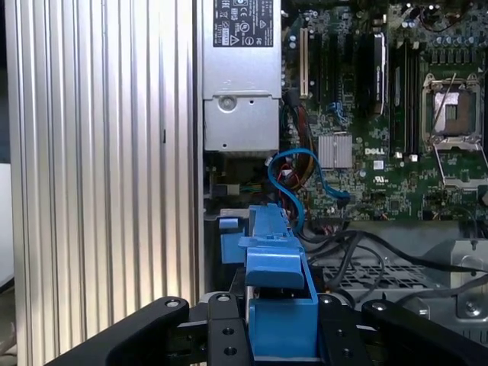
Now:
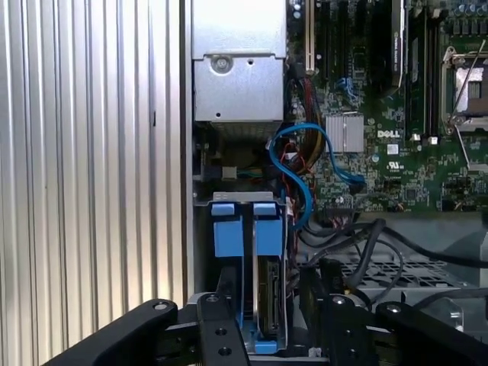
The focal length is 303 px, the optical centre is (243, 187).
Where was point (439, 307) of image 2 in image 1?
[412, 305]
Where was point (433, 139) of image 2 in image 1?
[413, 157]
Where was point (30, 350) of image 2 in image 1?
[52, 344]
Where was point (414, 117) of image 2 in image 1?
[396, 137]
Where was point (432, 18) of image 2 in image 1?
[413, 49]
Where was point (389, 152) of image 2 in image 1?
[375, 168]
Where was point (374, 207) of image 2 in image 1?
[362, 216]
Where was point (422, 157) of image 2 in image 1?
[405, 172]
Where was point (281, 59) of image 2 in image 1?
[277, 99]
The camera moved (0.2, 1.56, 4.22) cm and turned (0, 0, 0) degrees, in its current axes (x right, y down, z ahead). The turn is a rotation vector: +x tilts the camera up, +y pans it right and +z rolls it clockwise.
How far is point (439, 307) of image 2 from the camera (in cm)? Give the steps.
Same point in image 1: (412, 305)
Lens distortion: small
Without the rotation = (412, 305) rotated by (0, 0, 0) degrees = (412, 305)
Parallax in x = 412 - 439 = -27 px
Pixels from centre = 412 - 243 = 169 px
Depth = (focal length × move right - pixels from centre × move ahead) / parallax = (303 × 0.2 - 169 × 4.22) / (-27) = (60.6 - 713.18) / (-27) = -652.58 / (-27) = 24.2 cm
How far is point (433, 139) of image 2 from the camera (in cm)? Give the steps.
Same point in image 1: (413, 157)
Lens distortion: small
Without the rotation = (413, 157) rotated by (0, 0, 0) degrees = (413, 157)
Parallax in x = 413 - 433 = -20 px
Pixels from centre = 413 - 243 = 170 px
Depth = (focal length × move right - pixels from centre × move ahead) / parallax = (303 × 0.2 - 170 × 4.22) / (-20) = (60.6 - 717.4) / (-20) = -656.8 / (-20) = 32.8 cm
